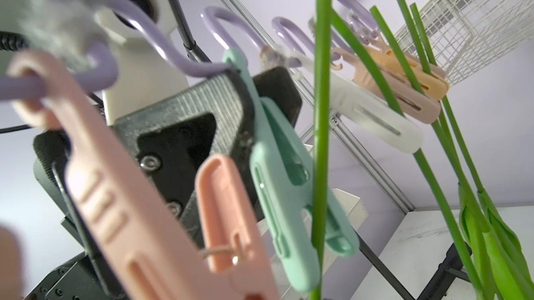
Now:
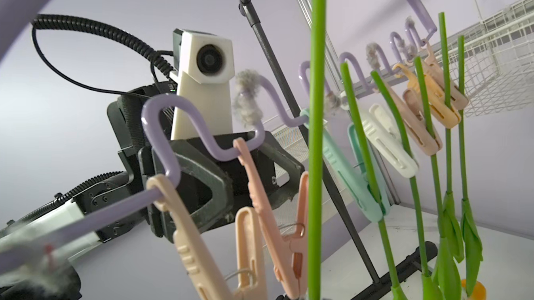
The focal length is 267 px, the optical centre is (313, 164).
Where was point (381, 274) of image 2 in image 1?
[416, 294]
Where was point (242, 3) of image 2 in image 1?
[188, 50]
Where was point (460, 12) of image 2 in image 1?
out of view
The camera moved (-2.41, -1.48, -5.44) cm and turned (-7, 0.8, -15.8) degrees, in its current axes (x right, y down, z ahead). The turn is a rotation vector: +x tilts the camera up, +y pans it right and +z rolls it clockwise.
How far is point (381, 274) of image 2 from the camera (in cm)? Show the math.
Same point in image 1: (416, 294)
Lens distortion: small, but non-square pixels can throw off triangulation
Estimated depth: about 64.2 cm
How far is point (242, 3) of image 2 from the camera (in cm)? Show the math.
Same point in image 1: (188, 50)
Lens distortion: small, but non-square pixels can throw off triangulation
Estimated depth: about 45.0 cm
